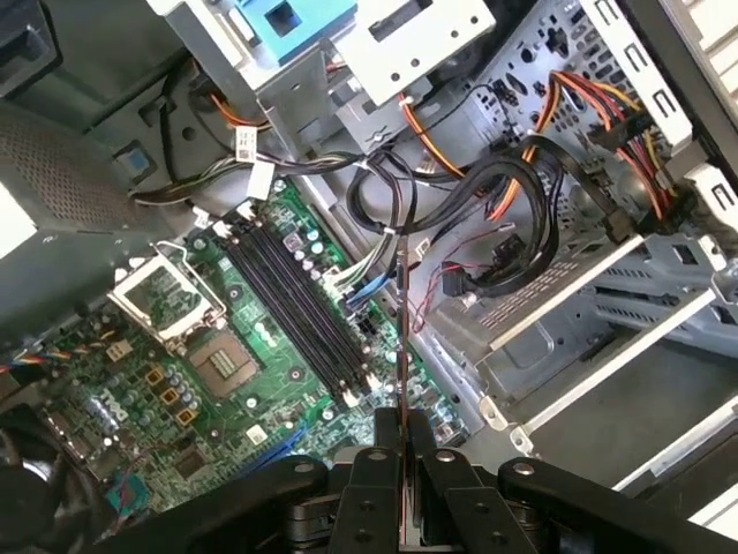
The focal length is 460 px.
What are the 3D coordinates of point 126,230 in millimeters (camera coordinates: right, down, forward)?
(-143, -30, 265)

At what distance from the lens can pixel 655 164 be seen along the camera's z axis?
0.661 ft

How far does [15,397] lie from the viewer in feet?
0.984

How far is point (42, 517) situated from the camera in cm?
24.7

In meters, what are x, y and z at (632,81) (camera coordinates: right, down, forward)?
(0.107, -0.082, 0.184)

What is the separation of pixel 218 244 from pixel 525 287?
203mm

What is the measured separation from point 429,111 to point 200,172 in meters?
0.171

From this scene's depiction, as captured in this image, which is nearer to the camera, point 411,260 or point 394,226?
point 394,226

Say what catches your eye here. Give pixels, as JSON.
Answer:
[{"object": "ram", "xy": [400, 335]}]

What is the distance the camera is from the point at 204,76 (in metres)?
0.256

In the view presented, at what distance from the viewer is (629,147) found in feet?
0.668

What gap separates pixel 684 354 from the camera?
10.41 inches

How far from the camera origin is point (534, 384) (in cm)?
36.1

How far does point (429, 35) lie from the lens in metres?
0.185

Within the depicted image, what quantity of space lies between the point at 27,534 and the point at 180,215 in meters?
0.209

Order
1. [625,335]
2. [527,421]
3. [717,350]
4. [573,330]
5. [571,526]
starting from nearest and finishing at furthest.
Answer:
[571,526]
[527,421]
[717,350]
[625,335]
[573,330]

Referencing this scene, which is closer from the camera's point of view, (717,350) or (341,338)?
(717,350)

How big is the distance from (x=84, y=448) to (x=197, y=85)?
0.881 ft
